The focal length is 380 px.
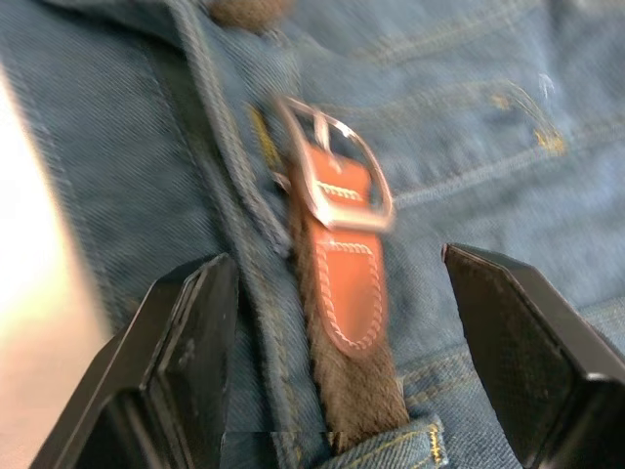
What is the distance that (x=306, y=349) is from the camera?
0.326 ft

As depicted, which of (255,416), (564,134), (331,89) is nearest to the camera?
(255,416)

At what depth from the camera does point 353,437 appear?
0.09m

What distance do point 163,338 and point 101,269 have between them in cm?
5.7

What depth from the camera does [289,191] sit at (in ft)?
0.36

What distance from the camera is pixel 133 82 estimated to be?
0.13m

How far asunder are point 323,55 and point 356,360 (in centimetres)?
12.3

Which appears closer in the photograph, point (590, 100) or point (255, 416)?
point (255, 416)

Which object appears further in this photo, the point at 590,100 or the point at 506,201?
the point at 590,100

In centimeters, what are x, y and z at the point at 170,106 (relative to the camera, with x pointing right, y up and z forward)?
(-4.7, 4.0, 12.4)

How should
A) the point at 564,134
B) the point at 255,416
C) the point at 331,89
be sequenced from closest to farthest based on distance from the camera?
the point at 255,416 < the point at 331,89 < the point at 564,134

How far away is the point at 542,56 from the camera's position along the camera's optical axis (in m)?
0.22

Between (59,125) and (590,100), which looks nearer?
(59,125)

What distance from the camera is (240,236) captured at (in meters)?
0.11

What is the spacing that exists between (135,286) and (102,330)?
1.6cm

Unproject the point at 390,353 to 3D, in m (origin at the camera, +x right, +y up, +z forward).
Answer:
(0.022, -0.035, 0.111)

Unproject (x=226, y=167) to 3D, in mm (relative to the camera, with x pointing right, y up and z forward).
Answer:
(-26, 19, 114)

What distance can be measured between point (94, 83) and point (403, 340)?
0.426 ft

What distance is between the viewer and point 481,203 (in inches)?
6.10

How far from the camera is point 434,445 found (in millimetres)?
103

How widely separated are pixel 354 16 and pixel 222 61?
10.0 centimetres

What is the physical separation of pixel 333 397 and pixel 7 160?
12.0cm

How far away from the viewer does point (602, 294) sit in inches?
6.38
